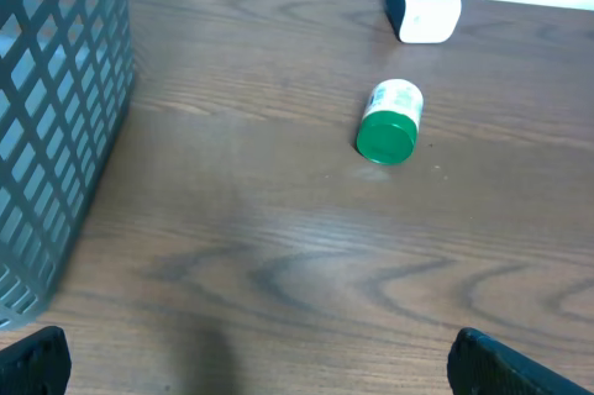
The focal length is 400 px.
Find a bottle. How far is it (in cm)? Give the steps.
Location: (392, 116)
Opposite edges: (380, 162), (404, 80)
Size in pixels = √((404 - 380)² + (162 - 80)²) = 85 px
Real size ≈ 10.2 cm
Distance = focal length · real size / size in pixels = 400 · 10.2 / 85 = 48.0 cm
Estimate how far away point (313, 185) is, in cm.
47.0
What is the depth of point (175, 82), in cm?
53.4
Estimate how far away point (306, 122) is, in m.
0.520
